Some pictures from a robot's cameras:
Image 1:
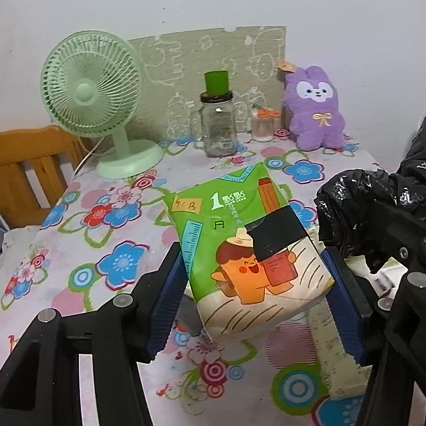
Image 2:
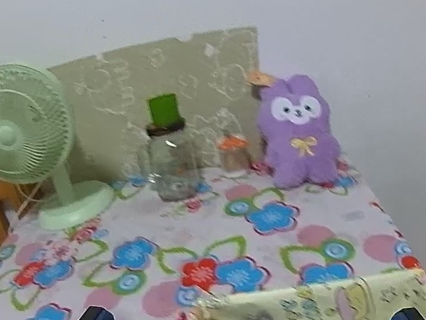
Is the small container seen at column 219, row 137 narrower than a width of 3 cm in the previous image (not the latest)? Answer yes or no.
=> no
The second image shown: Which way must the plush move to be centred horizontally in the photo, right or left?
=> left
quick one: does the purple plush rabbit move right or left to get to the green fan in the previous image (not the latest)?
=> left
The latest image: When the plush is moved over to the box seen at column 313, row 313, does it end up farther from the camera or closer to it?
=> closer
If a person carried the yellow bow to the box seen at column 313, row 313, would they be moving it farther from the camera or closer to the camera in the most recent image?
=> closer
